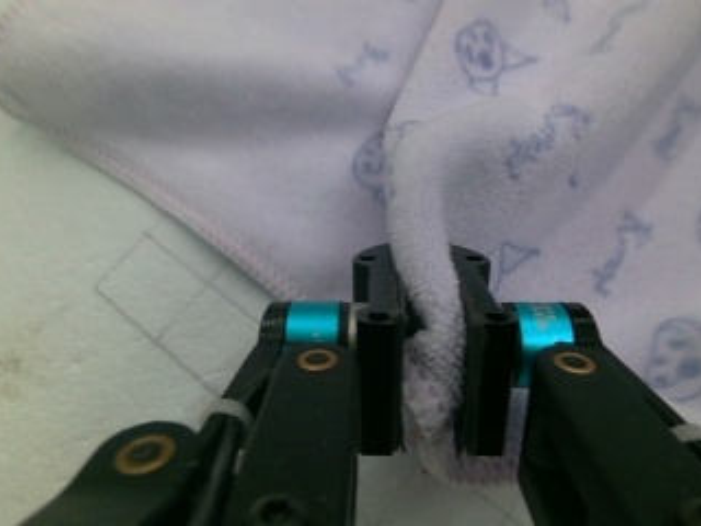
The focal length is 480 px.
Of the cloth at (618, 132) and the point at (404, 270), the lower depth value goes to the point at (404, 270).
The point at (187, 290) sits 13 cm from the camera.
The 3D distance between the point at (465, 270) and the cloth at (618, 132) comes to 8 cm.
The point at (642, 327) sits 11 cm from the camera.
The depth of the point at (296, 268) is 12 cm.
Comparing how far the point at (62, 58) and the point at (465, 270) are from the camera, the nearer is the point at (465, 270).
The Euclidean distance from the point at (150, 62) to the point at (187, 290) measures 6 cm.
